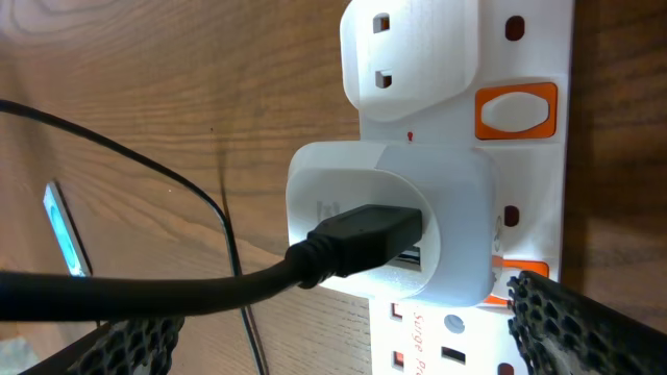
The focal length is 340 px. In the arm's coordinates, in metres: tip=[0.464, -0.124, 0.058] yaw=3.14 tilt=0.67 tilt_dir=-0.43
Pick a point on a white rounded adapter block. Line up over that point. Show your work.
White rounded adapter block: pixel (348, 175)
Going straight down, the gripper lands at: (347, 297)
Error right in the picture: about 0.001 m
Error up in the picture: about 0.038 m
Picture right, in the arm's axes = (cos(yaw), sin(yaw)) = (cos(3.14), sin(3.14)) = (-1.000, 0.002)
Picture up, in the arm's axes = (-sin(yaw), cos(yaw)) = (-0.002, -1.000)
Move = error right * picture right + error up * picture up = 0.001 * (-1.000, 0.002) + 0.038 * (-0.002, -1.000) = (-0.001, -0.038) m
New position = tip + move = (0.464, -0.124) + (-0.001, -0.038) = (0.463, -0.162) m
Distance to move = sqrt((-0.001)^2 + (-0.038)^2) = 0.038 m
Lined up already (within 0.02 m)? 0.038 >= 0.02, so no
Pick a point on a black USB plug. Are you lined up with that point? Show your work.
Black USB plug: pixel (360, 239)
Going straight down, the gripper lands at: (347, 297)
Error right in the picture: about 0.020 m
Error up in the picture: about 0.030 m
Picture right, in the arm's axes = (cos(yaw), sin(yaw)) = (cos(3.14), sin(3.14)) = (-1.000, 0.002)
Picture up, in the arm's axes = (-sin(yaw), cos(yaw)) = (-0.002, -1.000)
Move = error right * picture right + error up * picture up = 0.020 * (-1.000, 0.002) + 0.030 * (-0.002, -1.000) = (-0.020, -0.030) m
New position = tip + move = (0.464, -0.124) + (-0.020, -0.030) = (0.444, -0.154) m
Distance to move = sqrt((-0.020)^2 + (-0.030)^2) = 0.036 m
Lined up (within 0.02 m)? 0.036 >= 0.02, so no
